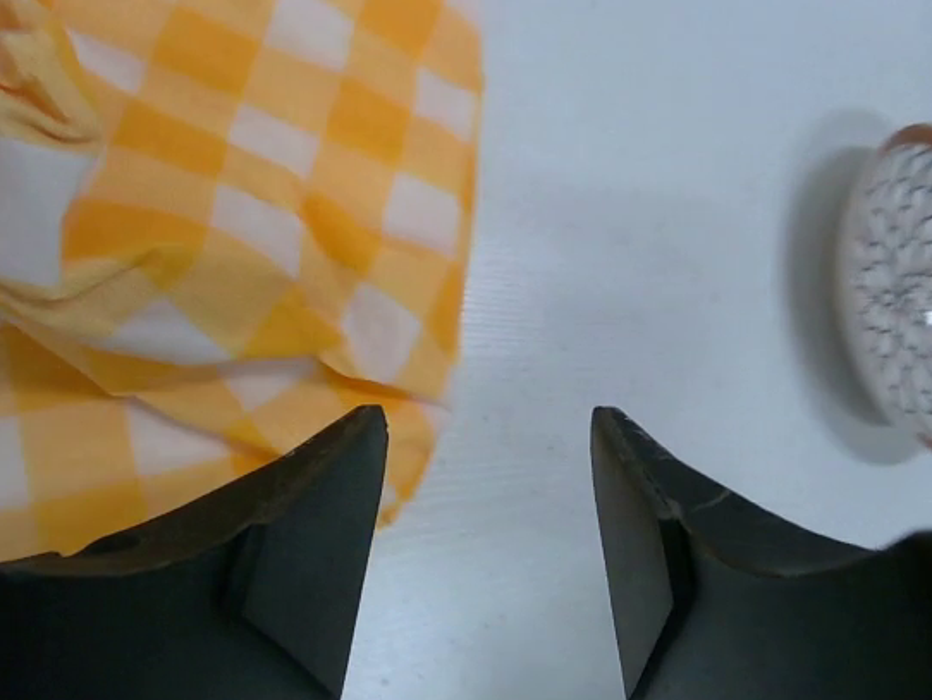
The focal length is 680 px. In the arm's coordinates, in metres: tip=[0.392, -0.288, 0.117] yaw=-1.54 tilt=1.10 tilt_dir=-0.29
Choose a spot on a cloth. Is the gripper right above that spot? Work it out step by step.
Cloth: pixel (124, 289)
Going straight down, the gripper lands at: (343, 424)
Error right in the image ≈ -0.072 m
Error up in the image ≈ 0.029 m
Image right, in the arm's axes = (cos(yaw), sin(yaw)) = (cos(-1.54), sin(-1.54)) = (0.031, -1.000)
Image up, in the arm's axes = (-sin(yaw), cos(yaw)) = (1.000, 0.031)
Move = error right × image right + error up × image up = -0.072 × (0.031, -1.000) + 0.029 × (1.000, 0.031) = (0.027, 0.073) m
Goal = tip + move = (0.392, -0.288) + (0.027, 0.073) = (0.419, -0.215) m
Length of the move = √(0.027² + 0.073²) = 0.078 m
Lined up (within 0.02 m)? 0.078 ≥ 0.02, so no
